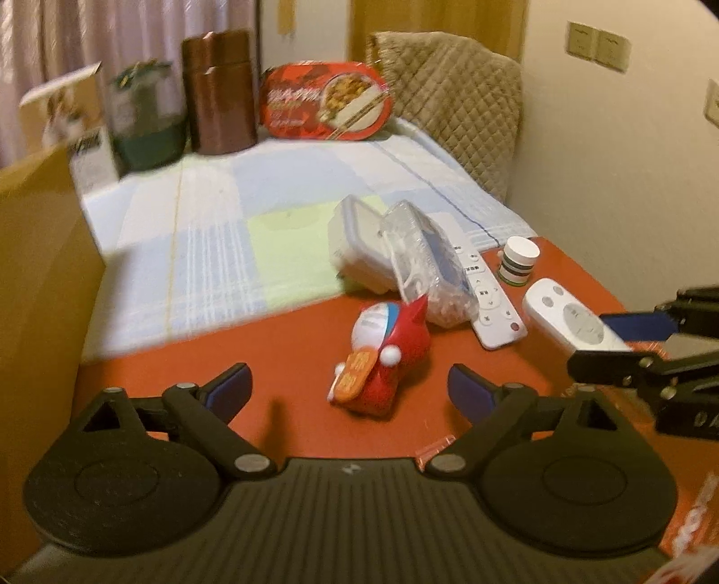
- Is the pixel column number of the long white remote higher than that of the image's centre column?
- yes
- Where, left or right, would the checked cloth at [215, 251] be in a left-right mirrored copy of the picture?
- right
